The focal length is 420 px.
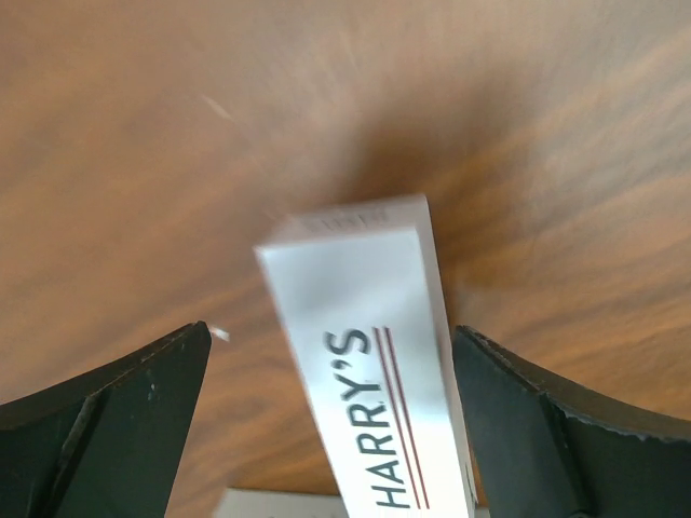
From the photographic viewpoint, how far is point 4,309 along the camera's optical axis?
9.73 inches

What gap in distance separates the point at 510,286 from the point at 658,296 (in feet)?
0.174

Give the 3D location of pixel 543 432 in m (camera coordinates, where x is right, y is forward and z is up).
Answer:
(0.036, 0.079, -0.032)

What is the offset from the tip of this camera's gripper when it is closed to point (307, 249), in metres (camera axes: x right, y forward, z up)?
(-0.007, -0.008, 0.029)

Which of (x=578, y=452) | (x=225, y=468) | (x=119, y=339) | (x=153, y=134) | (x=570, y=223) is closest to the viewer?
(x=578, y=452)

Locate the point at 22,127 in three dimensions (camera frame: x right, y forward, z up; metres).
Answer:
(-0.149, 0.188, 0.061)

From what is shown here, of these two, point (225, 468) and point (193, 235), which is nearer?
point (193, 235)

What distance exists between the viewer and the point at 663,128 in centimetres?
13.3

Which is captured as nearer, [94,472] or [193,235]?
[94,472]

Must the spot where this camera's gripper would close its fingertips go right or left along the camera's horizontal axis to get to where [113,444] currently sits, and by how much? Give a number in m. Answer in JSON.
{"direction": "left", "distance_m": 0.042}

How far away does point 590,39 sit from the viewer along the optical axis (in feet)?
0.417

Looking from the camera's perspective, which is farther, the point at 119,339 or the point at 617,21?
the point at 119,339

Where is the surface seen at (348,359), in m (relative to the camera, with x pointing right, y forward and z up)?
(-0.002, 0.155, -0.036)

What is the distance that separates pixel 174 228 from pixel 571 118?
0.167 meters

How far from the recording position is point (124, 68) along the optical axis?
6.49 inches

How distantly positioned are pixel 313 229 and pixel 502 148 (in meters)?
0.072

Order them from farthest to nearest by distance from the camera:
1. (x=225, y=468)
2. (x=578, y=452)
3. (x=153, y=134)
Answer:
(x=225, y=468) → (x=153, y=134) → (x=578, y=452)

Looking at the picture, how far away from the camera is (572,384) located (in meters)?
0.091

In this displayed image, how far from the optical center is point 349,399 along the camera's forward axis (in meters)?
0.162

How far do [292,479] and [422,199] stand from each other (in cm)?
19.3

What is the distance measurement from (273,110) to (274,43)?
0.023 metres

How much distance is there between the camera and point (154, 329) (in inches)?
8.86

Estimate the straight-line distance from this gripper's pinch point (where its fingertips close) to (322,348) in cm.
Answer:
1.0

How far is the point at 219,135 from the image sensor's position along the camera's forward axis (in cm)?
16.8

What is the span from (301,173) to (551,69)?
9.4cm

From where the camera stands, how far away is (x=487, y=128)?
145 mm

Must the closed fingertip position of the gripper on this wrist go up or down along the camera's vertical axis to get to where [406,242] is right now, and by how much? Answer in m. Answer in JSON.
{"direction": "up", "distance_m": 0.031}
